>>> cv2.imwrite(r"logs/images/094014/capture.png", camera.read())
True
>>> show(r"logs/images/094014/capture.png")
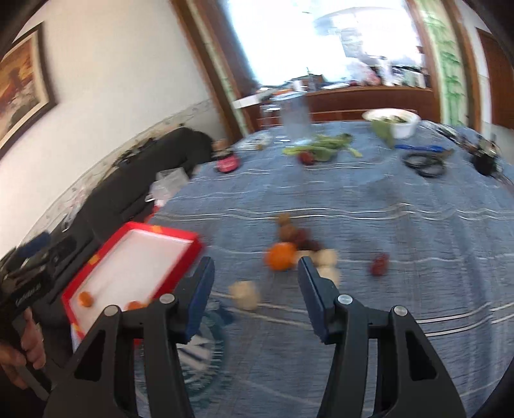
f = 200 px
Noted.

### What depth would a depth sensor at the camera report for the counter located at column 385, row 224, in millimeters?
Approximately 212 mm

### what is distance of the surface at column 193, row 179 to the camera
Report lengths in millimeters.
Approximately 553 mm

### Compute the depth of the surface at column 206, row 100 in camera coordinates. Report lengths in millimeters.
Approximately 1534 mm

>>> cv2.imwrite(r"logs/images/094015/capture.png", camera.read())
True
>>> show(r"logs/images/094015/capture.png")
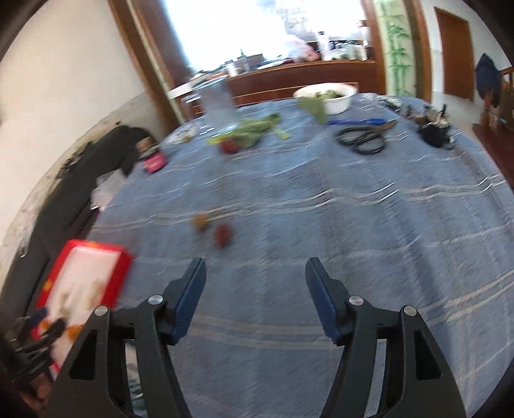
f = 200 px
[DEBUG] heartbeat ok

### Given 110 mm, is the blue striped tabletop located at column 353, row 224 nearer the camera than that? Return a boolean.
False

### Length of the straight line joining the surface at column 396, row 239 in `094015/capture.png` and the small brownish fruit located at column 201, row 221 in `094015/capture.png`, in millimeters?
Approximately 238 mm

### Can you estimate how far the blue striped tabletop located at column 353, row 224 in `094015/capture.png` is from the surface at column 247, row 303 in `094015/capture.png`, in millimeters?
Approximately 138 mm

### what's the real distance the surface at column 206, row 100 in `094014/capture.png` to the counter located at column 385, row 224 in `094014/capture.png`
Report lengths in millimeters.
Approximately 1773 mm

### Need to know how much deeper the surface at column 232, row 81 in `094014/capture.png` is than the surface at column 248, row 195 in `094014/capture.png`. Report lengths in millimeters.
Approximately 763 mm

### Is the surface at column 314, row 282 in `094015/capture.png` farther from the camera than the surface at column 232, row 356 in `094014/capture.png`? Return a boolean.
False

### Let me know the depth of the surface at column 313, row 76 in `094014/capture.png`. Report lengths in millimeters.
Approximately 897 mm

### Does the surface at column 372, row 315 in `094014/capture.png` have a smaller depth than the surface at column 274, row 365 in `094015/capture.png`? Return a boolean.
True

